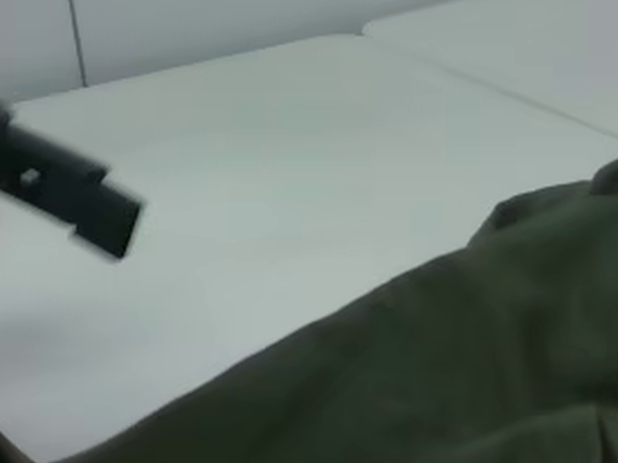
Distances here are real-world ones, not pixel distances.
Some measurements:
As the crow flies, the spot at pixel (x=497, y=16) to the spot at pixel (x=239, y=66) is 19 centimeters.
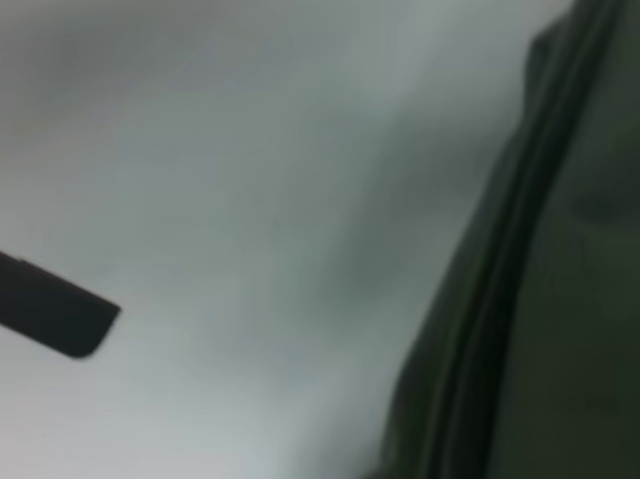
As the crow flies, the spot at pixel (x=227, y=459) to the spot at pixel (x=61, y=228) is 8 centimeters.
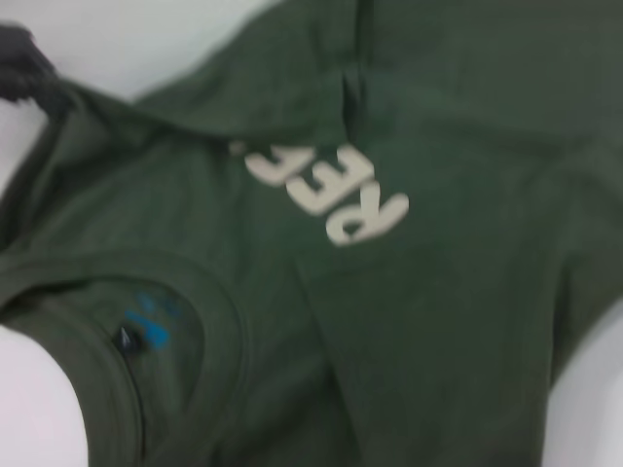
As the crow flies, the spot at pixel (x=106, y=409) to the spot at pixel (x=320, y=46) is 29 centimeters.
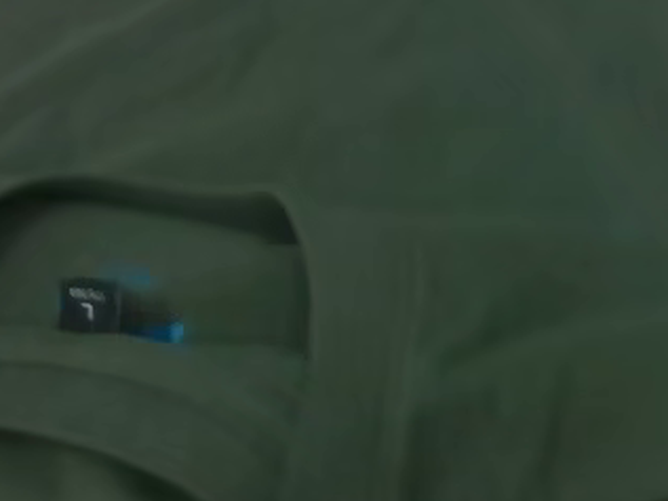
As the crow flies, the spot at pixel (x=148, y=146) to the spot at pixel (x=308, y=278) is 8 centimeters.
